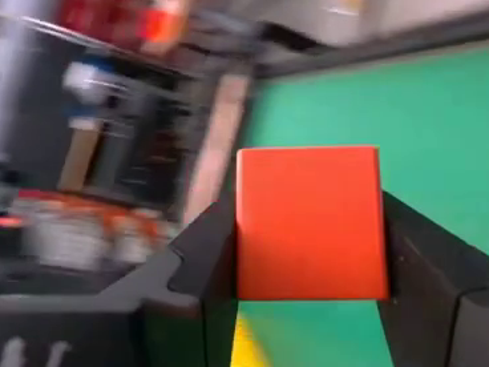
The picture puts the red block at column 308, row 224 at a depth of 8cm.
The red block at column 308, row 224 has a width of 3cm.
